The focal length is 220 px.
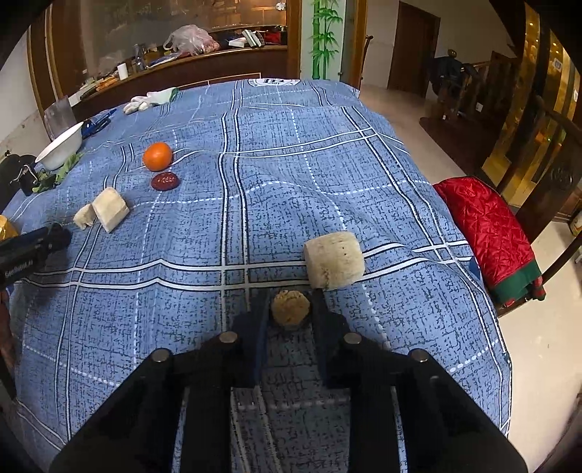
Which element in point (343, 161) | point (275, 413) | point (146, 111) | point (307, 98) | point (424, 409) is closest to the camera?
point (424, 409)

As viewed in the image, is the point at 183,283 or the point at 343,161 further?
the point at 343,161

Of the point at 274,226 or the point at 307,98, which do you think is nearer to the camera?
the point at 274,226

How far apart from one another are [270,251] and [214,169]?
113 millimetres

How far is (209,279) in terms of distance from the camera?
13.7 cm

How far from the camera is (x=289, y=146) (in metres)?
0.236

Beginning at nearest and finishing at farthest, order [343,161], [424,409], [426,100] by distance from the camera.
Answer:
[424,409], [343,161], [426,100]

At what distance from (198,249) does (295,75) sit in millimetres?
858

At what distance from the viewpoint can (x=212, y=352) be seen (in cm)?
6.5

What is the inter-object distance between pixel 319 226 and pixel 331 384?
0.111 metres

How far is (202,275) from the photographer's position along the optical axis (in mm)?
139

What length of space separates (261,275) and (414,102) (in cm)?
438.5

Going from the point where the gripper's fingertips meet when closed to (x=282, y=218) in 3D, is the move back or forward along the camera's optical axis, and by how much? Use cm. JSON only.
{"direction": "forward", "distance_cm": 3.7}

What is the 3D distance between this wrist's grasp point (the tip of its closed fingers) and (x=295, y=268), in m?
0.023

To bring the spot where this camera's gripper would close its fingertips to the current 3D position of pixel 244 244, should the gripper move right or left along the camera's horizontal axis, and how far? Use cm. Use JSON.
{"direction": "left", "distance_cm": 3.1}

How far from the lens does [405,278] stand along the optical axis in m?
0.123

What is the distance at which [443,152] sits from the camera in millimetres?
1865

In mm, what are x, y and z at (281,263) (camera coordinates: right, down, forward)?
(-4, 15, 144)

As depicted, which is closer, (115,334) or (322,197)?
(115,334)

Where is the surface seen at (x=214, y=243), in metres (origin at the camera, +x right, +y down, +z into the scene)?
(-0.052, 0.002, 0.155)

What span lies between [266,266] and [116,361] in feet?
0.403

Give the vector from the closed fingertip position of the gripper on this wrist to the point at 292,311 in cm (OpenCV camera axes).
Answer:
(0.1, -0.1, -2.0)

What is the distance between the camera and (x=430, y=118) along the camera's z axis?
2.292 metres

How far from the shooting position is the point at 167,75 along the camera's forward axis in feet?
1.960

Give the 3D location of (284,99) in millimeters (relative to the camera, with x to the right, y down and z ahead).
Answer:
(-6, -249, 340)

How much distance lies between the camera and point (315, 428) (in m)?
0.081

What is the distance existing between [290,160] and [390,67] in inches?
176.30
